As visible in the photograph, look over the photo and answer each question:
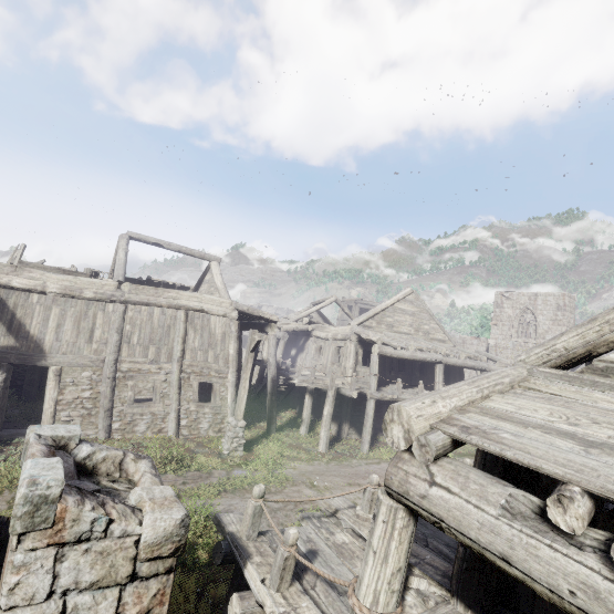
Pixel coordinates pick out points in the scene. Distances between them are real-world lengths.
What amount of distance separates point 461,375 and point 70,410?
21762 millimetres

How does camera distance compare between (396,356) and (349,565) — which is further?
(396,356)

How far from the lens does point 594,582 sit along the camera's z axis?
2.18 meters

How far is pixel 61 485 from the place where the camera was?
9.78ft

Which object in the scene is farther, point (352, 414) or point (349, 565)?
point (352, 414)

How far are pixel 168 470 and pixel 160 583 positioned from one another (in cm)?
869

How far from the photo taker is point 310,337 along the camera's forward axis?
79.0 feet

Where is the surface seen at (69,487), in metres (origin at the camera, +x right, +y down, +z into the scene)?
(-2.07, 1.57, 3.17)

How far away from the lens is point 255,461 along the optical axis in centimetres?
1290

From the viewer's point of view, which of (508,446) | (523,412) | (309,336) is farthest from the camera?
(309,336)

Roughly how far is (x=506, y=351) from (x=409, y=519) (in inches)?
1326

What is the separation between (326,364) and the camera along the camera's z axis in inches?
850

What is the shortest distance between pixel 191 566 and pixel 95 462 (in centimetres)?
491

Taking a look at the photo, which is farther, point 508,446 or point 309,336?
point 309,336

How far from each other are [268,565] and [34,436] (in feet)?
11.1

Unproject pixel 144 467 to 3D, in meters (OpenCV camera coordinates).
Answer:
(-1.94, 1.91, 4.31)

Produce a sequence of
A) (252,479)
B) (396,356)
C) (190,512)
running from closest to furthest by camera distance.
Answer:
1. (190,512)
2. (252,479)
3. (396,356)

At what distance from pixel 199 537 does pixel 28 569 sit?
19.2 feet

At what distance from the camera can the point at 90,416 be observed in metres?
13.2

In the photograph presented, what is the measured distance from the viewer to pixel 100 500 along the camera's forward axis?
128 inches

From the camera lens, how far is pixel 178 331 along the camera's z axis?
14957 mm

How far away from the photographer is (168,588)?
353cm

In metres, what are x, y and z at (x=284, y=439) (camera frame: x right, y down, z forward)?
(-1.02, 6.11, 16.57)
